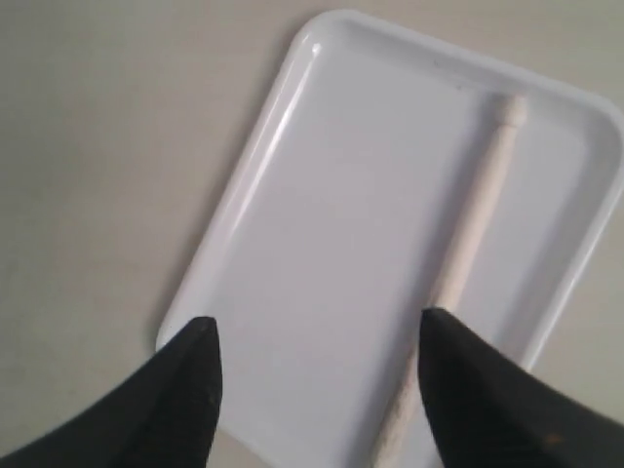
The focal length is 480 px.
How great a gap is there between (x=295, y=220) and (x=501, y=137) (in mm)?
125

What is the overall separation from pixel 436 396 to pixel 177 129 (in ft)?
0.906

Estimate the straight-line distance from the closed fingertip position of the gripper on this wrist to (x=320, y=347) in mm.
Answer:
171

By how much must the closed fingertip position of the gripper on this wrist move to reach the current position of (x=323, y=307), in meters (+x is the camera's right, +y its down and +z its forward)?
(0.006, 0.021, 0.166)

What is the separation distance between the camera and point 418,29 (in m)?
0.283

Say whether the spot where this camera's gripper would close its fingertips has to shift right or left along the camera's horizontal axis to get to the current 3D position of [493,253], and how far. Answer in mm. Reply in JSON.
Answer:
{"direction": "right", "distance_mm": 97}

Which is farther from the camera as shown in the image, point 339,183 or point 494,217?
point 339,183

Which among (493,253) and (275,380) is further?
(275,380)

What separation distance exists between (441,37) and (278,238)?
0.152 m

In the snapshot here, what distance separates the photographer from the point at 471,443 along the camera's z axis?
0.270ft

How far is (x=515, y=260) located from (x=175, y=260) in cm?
21.0

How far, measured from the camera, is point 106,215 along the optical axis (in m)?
0.343

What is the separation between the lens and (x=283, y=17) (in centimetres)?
31.3

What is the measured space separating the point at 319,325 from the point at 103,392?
16.3 cm

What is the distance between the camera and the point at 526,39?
263 millimetres

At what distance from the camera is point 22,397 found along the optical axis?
0.353m

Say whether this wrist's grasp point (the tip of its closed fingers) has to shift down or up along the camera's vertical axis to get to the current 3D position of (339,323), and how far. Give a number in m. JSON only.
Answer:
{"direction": "down", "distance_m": 0.030}

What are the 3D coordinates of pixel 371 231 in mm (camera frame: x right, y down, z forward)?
(36, 9, 281)

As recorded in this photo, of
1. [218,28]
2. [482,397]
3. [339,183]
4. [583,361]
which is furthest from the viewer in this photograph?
[218,28]

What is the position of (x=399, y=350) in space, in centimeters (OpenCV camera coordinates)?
(5.0, 7.6, 27.0)

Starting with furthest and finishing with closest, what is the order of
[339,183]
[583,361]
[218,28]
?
1. [218,28]
2. [339,183]
3. [583,361]

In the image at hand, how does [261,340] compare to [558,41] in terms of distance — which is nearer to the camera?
[558,41]

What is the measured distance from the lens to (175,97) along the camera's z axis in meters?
0.334

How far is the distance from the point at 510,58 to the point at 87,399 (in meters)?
0.346

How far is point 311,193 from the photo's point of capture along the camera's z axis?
29.4 cm

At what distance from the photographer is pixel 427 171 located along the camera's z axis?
0.898ft

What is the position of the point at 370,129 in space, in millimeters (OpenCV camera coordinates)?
(36, -51, 286)
